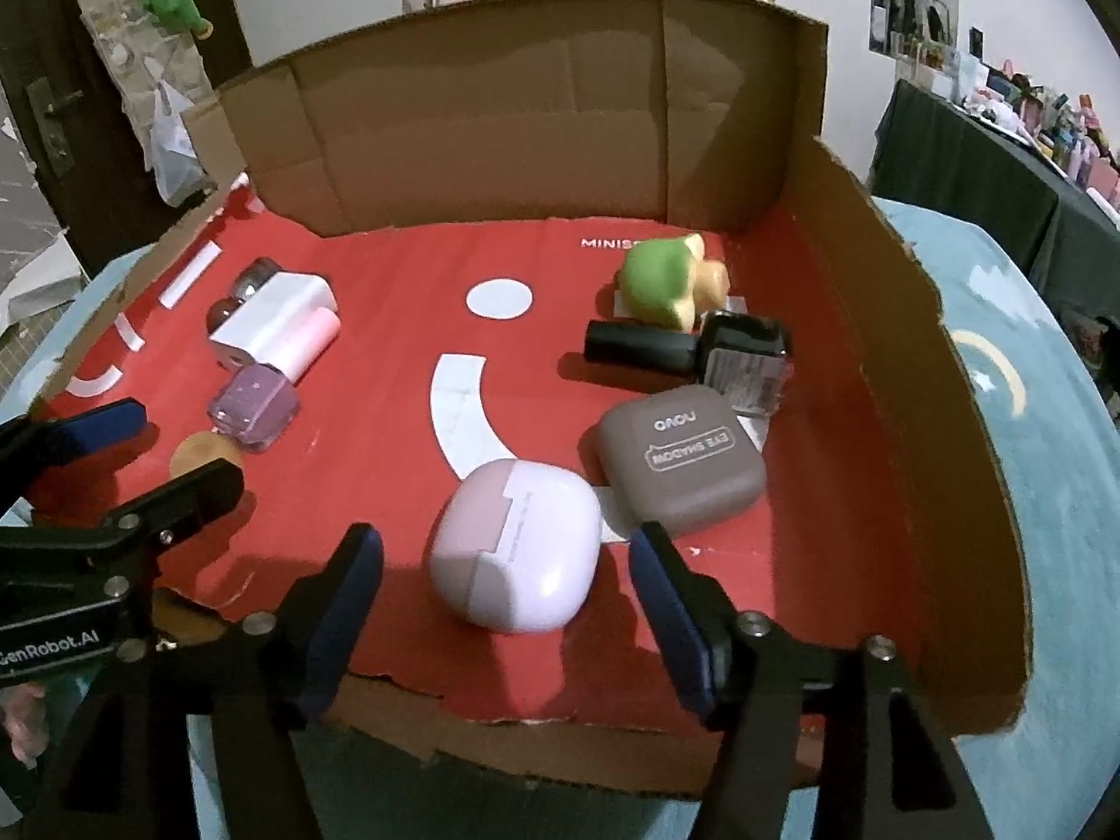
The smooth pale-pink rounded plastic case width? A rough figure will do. 5 centimeters
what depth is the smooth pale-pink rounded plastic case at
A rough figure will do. 12 centimeters
